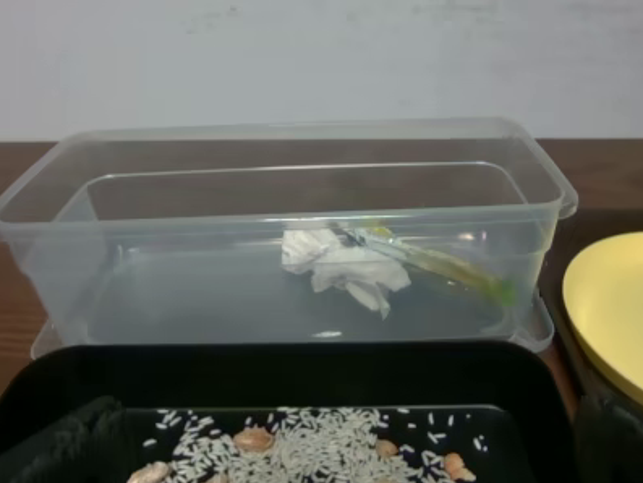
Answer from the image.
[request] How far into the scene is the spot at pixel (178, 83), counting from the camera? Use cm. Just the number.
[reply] 58.1
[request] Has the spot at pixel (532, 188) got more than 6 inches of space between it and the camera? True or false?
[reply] true
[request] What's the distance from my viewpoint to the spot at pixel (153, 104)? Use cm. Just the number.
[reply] 59.7
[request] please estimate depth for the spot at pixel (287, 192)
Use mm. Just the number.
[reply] 393
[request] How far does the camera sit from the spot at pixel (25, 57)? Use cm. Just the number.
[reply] 58.0
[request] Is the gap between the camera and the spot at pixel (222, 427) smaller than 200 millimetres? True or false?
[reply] false
